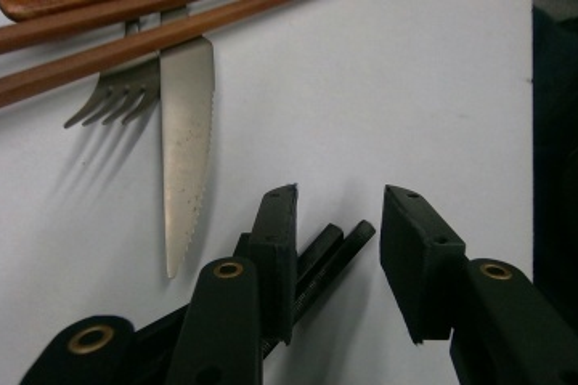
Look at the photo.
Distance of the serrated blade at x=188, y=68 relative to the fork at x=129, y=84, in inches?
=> 1 inch
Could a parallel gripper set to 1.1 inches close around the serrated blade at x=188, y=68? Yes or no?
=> Yes
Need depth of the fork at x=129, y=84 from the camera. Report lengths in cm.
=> 13 centimeters
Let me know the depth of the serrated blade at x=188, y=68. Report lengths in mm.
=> 138 millimeters
